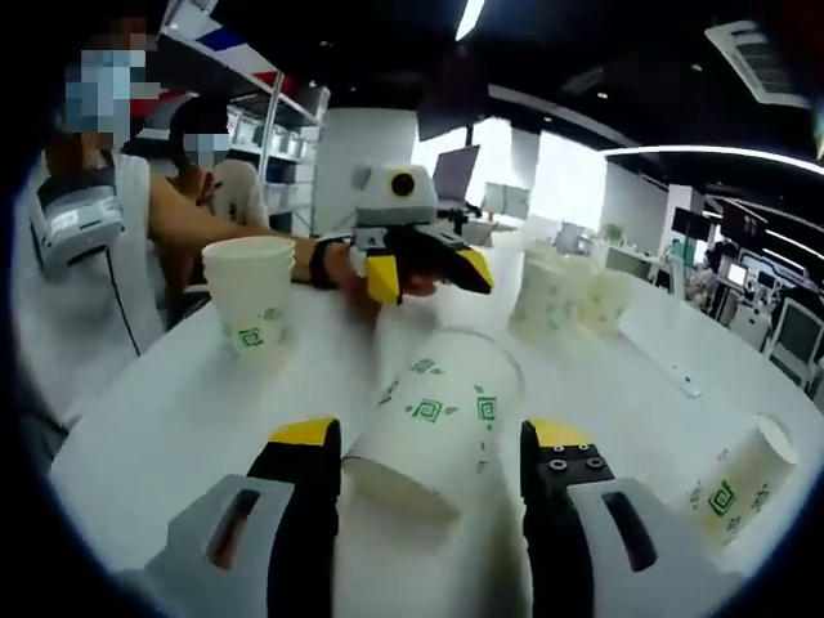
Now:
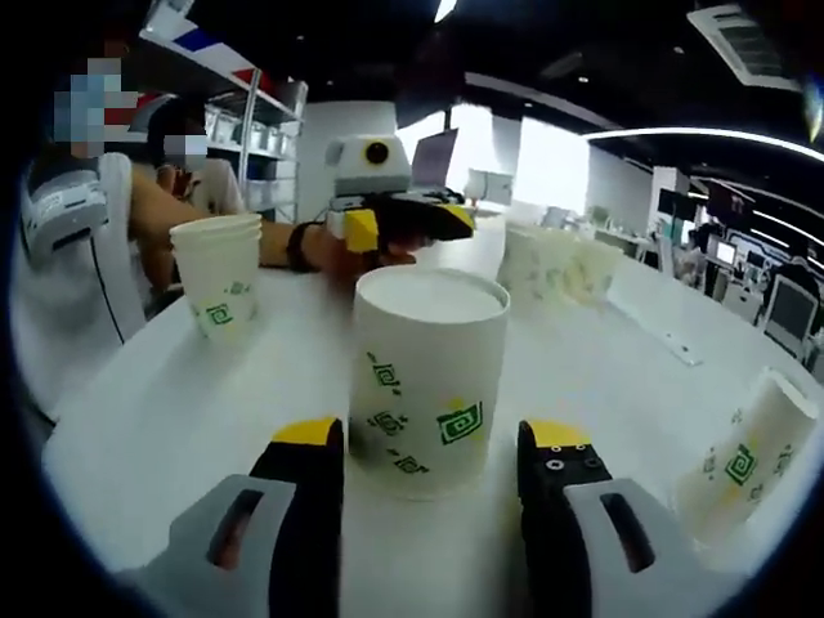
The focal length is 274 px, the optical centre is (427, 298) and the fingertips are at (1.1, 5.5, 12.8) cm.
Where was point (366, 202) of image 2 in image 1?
[389, 237]
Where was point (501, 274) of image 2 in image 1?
[519, 303]
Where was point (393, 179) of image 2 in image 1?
[417, 210]
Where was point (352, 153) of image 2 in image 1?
[378, 184]
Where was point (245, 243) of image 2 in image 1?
[278, 272]
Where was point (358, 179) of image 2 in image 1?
[383, 210]
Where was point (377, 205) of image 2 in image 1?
[400, 242]
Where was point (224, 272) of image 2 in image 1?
[257, 298]
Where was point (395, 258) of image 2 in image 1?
[417, 288]
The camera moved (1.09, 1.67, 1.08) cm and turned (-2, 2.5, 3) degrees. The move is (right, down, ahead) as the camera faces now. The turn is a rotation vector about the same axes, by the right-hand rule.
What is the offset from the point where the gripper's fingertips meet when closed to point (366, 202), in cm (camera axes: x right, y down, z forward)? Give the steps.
In image 1: (389, 237)
Lens distortion: too large to triangulate
Estimated depth ≈ 23.2 cm
Right of the camera ≈ -5.5 cm
Down from the camera ≈ -8.6 cm
From the fingertips = (right, down, depth) − fingertips = (-5.5, -8.6, 23.2) − (1.1, 5.5, 12.8) = (-6.6, -14.1, 10.4) cm
Would closing now pinch that exact spot? no
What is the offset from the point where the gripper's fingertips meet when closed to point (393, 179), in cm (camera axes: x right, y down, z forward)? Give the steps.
In image 1: (417, 210)
Lens distortion: too large to triangulate
Estimated depth ≈ 25.3 cm
Right of the camera ≈ -3.4 cm
Down from the camera ≈ -11.8 cm
From the fingertips = (right, down, depth) − fingertips = (-3.4, -11.8, 25.3) − (1.1, 5.5, 12.8) = (-4.5, -17.3, 12.5) cm
Would closing now pinch that exact spot? no
